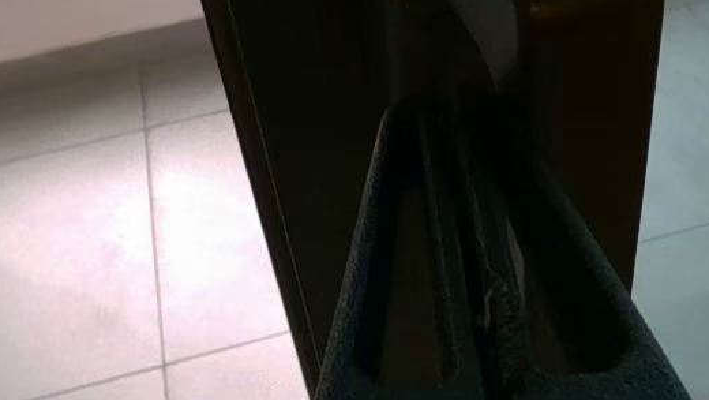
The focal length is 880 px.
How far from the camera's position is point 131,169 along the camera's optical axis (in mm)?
1682

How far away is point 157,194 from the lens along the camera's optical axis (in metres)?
1.624

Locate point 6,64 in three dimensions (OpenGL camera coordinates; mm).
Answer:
(-746, 292, -1872)

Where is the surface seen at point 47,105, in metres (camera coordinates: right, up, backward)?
(-0.650, 0.202, -1.854)

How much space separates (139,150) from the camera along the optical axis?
5.635 feet

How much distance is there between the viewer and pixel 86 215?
160.9 centimetres

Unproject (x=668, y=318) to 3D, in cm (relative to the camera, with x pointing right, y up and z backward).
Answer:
(46.8, -17.5, -128.0)

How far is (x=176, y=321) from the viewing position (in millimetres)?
1410

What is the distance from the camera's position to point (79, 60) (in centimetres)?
189.4

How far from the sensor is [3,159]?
175.2cm

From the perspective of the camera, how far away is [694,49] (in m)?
1.692

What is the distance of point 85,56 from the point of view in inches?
74.49
